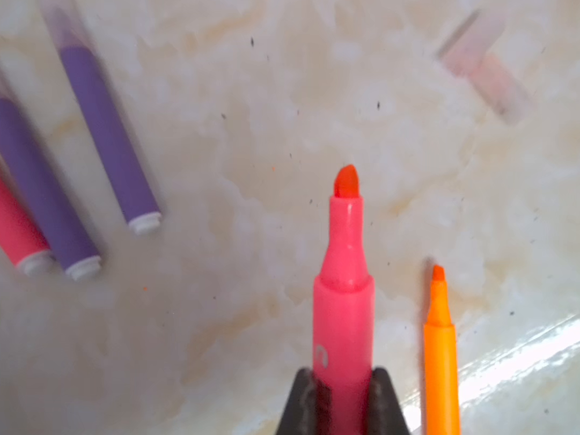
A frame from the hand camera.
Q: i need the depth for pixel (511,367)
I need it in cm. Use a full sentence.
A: The camera depth at pixel (511,367) is 17.1 cm.
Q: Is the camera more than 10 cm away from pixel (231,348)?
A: yes
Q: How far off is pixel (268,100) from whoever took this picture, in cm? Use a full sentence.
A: Relative to the camera, pixel (268,100) sits at a depth of 19.5 cm.
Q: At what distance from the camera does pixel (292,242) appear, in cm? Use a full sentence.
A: The z-distance from the camera to pixel (292,242) is 18.9 cm.
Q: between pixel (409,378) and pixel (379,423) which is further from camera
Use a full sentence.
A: Comparing pixel (409,378) with pixel (379,423), the object at greater depth is pixel (409,378).
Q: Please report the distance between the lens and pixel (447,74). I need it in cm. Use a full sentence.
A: The camera is separated from pixel (447,74) by 18.3 cm.
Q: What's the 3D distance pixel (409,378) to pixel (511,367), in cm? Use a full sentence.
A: Pixel (409,378) and pixel (511,367) sit about 5.1 cm from each other.
